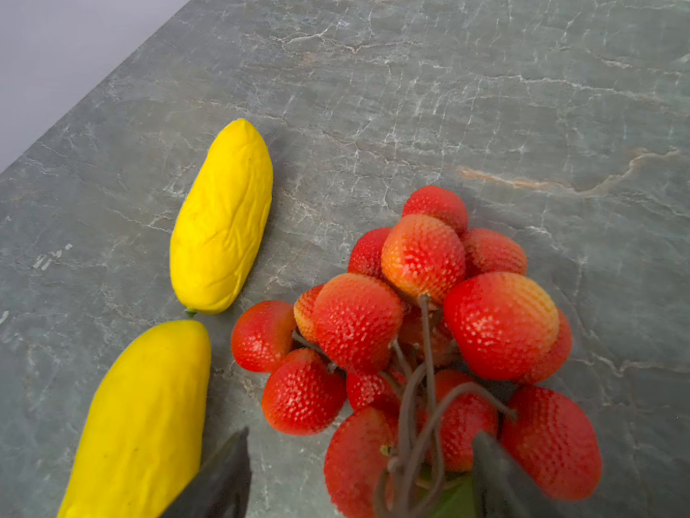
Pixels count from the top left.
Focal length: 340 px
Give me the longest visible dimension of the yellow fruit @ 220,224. about 119 millimetres
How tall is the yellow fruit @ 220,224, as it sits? about 49 millimetres
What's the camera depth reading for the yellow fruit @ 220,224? about 205 millimetres
